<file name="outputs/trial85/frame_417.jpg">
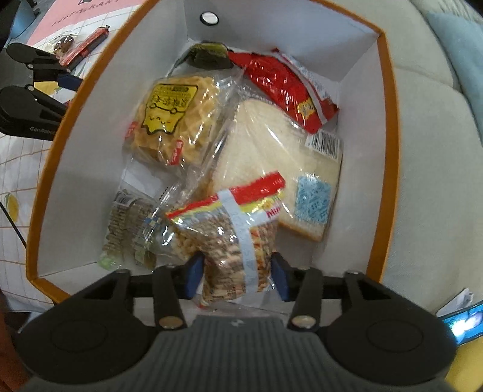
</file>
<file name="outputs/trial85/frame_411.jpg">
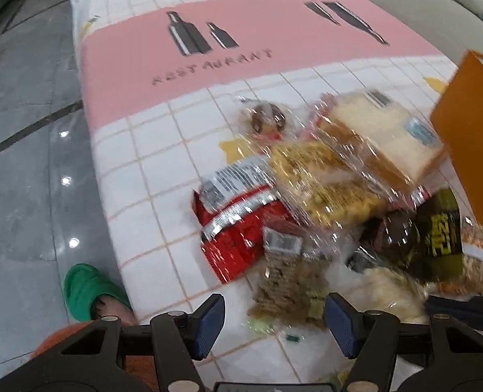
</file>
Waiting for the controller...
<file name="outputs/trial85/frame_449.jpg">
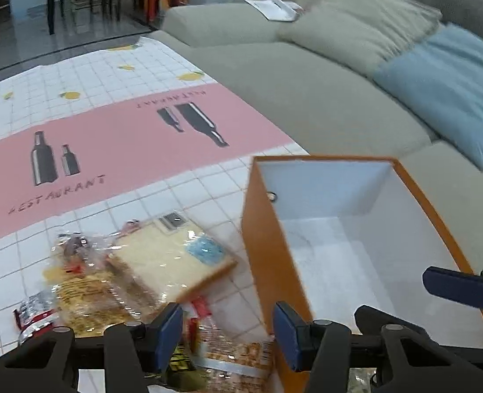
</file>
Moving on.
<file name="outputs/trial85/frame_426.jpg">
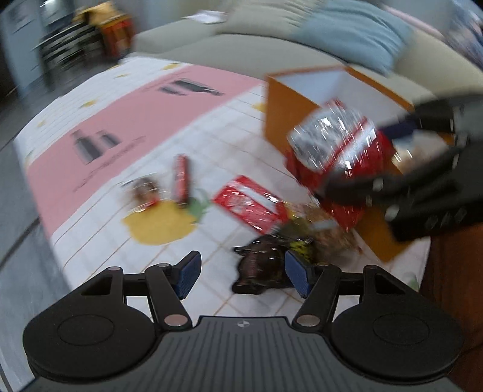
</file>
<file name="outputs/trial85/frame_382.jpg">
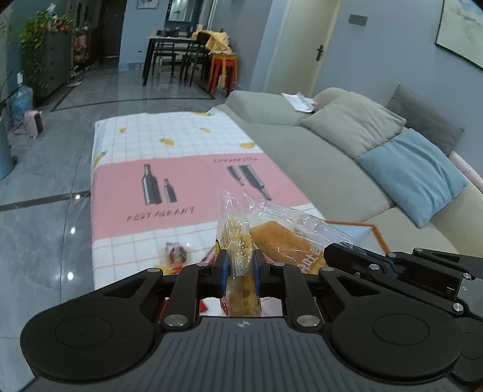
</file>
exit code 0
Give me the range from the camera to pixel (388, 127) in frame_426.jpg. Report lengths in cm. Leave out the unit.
15.4
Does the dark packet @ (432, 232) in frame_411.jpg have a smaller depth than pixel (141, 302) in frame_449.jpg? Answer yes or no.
Yes.
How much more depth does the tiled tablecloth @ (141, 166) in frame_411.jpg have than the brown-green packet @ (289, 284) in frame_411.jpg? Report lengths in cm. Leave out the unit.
8.4
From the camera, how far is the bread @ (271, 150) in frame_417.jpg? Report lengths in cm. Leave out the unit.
17.6
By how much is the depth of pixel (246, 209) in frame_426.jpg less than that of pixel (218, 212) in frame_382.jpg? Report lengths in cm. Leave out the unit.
25.7
